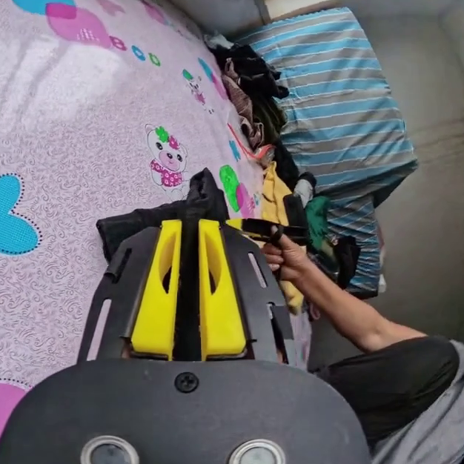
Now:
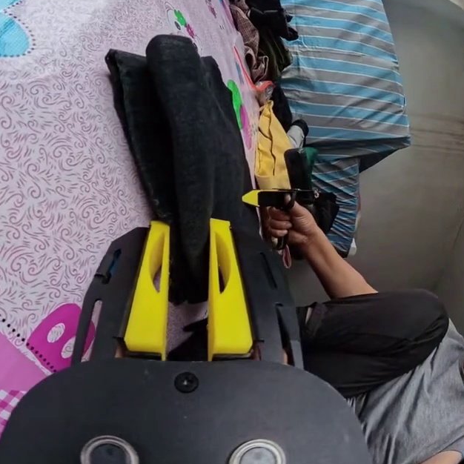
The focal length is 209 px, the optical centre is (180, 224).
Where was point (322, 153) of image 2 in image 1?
[334, 198]
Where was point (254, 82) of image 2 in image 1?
[253, 150]
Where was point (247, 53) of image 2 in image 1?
[243, 124]
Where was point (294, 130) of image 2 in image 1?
[301, 184]
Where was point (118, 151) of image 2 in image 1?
hidden
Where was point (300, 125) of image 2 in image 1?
[307, 178]
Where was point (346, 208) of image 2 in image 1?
[368, 247]
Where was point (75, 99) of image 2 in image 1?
[76, 268]
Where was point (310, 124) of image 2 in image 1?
[316, 174]
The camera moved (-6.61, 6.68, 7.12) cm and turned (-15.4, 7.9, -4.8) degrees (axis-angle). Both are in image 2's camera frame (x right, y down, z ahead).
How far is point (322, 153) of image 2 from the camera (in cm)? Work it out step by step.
Match in image 1: (334, 198)
Lens distortion: too large to triangulate
Depth by eye ~ 126.4 cm
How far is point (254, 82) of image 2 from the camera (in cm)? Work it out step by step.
Match in image 1: (253, 150)
Lens distortion: too large to triangulate
Depth by eye ~ 79.6 cm
